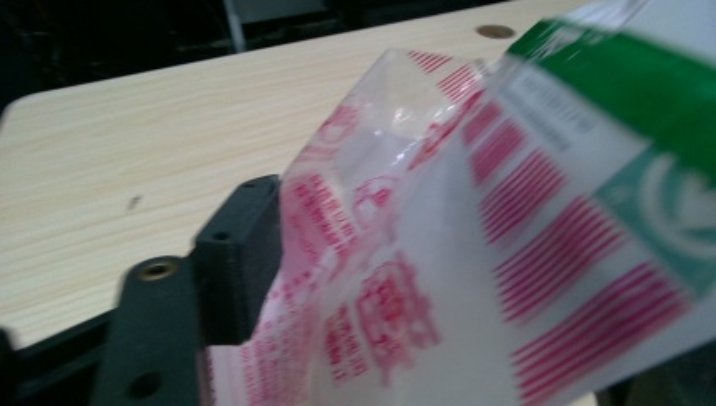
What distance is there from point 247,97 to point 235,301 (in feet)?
1.065

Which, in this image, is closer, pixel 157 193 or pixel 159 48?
pixel 157 193

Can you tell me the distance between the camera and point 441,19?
50.9 centimetres

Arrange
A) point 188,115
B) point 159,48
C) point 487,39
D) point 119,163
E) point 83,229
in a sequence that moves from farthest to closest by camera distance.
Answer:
point 159,48 > point 487,39 > point 188,115 > point 119,163 > point 83,229

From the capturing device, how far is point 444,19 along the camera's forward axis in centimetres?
50.9

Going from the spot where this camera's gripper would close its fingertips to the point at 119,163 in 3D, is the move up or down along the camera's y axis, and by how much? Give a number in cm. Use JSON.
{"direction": "up", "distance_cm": 4.0}

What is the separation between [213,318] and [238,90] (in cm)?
33.8

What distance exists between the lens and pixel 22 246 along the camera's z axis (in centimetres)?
23.6

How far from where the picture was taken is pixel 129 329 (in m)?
0.061

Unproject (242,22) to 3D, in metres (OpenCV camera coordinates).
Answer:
(-0.476, -0.742, 1.501)

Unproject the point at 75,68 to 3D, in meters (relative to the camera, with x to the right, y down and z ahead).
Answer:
(-1.161, -0.553, 1.493)

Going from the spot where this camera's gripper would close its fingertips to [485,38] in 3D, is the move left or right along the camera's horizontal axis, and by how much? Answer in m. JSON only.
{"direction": "right", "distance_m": 0.153}

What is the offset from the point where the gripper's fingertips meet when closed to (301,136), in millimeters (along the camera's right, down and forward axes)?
(-59, -66, 205)

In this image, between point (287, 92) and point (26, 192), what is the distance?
228 millimetres

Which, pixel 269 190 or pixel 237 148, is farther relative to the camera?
pixel 237 148

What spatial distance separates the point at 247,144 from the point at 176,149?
59 mm

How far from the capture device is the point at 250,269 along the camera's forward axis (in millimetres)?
82

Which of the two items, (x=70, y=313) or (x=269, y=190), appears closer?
(x=269, y=190)

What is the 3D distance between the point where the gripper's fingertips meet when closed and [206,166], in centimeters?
22.2

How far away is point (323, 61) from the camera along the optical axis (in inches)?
16.52

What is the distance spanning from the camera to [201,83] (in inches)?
15.20

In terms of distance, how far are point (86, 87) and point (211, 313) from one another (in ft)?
1.390

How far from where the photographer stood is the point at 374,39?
46.2 cm

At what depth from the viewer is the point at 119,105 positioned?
14.05 inches

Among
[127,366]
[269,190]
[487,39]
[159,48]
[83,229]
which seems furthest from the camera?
[159,48]

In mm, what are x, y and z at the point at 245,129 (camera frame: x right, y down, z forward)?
(-100, -66, 326)

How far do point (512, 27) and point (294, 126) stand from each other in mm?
349
